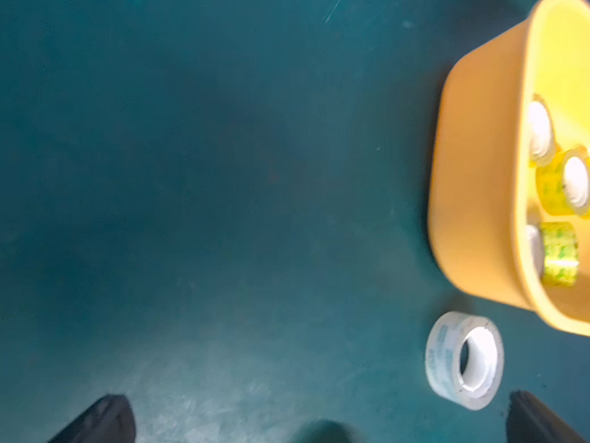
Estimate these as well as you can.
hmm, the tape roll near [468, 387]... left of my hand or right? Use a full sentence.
Compared with the jaws, the tape roll near [468, 387] is off to the right.
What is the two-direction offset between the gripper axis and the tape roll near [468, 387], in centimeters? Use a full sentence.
In the gripper frame, pointing the fingers straight at the tape roll near [468, 387] calls for a shift of 8.1 centimetres to the right and 10.1 centimetres down.
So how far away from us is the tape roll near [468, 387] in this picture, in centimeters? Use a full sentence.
The tape roll near [468, 387] is at a depth of 20.8 centimetres.
